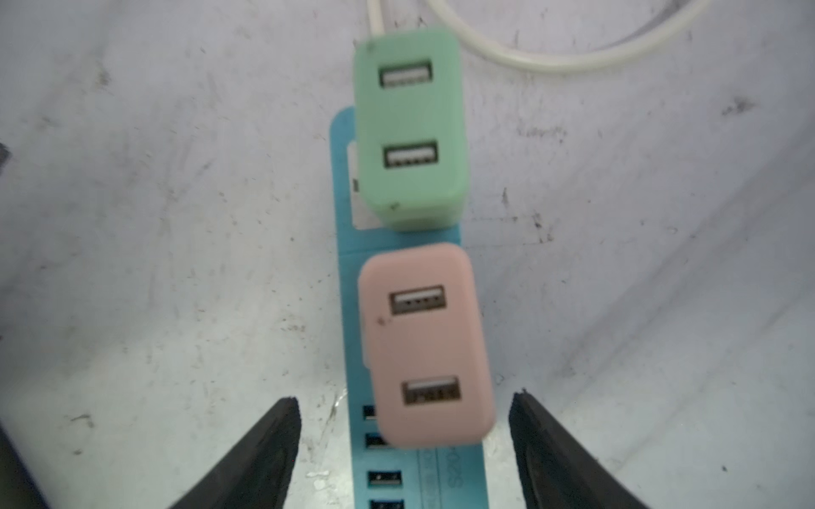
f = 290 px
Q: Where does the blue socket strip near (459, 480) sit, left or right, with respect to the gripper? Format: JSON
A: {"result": "right"}
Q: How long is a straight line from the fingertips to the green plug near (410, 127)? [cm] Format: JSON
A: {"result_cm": 8}
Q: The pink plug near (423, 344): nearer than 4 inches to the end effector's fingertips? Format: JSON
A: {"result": true}
